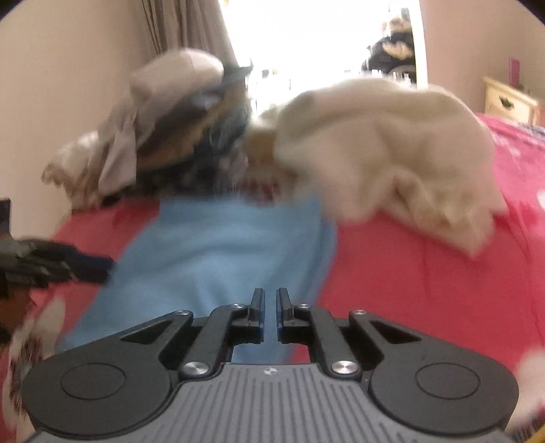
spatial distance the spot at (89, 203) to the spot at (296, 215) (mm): 490
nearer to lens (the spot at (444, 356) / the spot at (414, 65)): spot at (444, 356)
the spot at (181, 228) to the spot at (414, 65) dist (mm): 1936
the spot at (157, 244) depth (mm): 286
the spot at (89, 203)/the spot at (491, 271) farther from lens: spot at (89, 203)
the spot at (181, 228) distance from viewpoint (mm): 298
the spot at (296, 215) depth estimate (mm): 265
